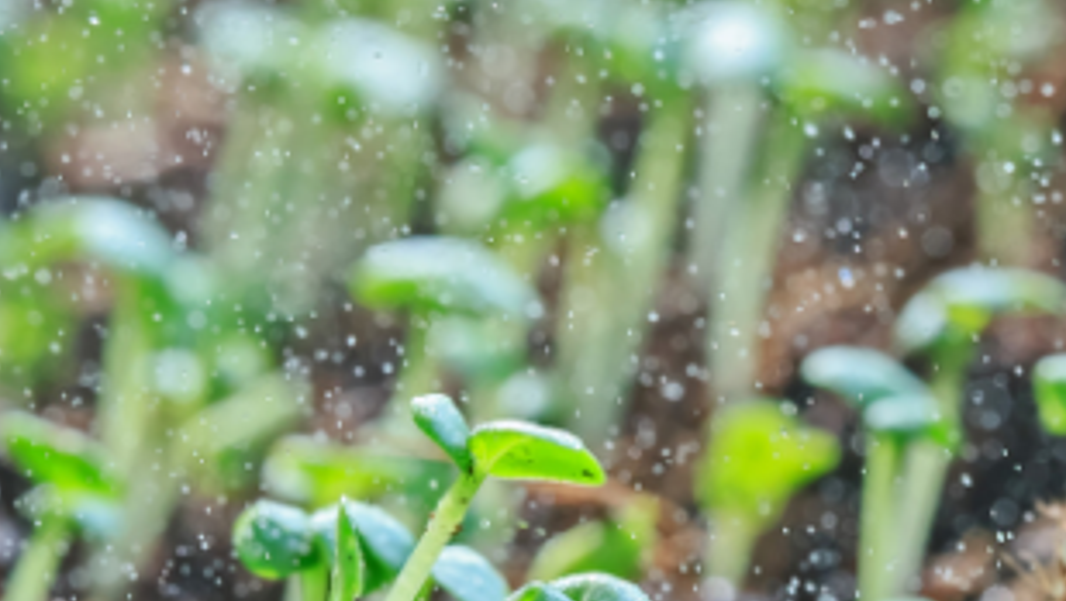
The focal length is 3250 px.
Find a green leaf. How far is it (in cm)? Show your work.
Pixel: (443, 281)
Endpoints: (353, 267), (536, 295)
Size in the image = sqrt((536 - 353)**2 + (295 - 267)**2) = 185 px
Physical size ~ 1.6 cm
Depth = focal length * physical size / size in the image = 3250 * 1.6 / 185 = 28.1 cm
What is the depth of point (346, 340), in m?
0.36
